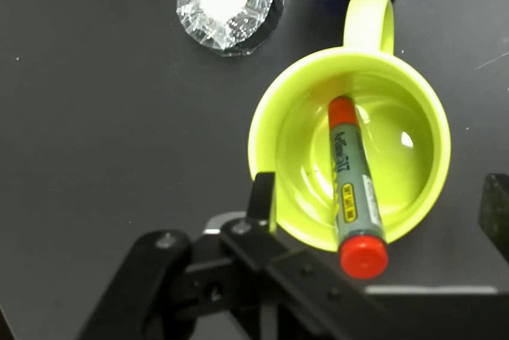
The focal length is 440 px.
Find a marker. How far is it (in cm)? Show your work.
Location: (358, 216)
Endpoints: (334, 190), (372, 185)
Span in the image = √((372 − 334)² + (190 − 185)²) = 38 px
Physical span ≈ 1.6 cm
Distance = focal length × physical span ÷ span in the image = 440 × 1.6 ÷ 38 = 18.5 cm
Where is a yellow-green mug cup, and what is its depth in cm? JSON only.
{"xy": [358, 70], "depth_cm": 20.7}
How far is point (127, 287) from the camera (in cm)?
9.5
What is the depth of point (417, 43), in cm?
27.5
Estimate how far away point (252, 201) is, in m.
0.136
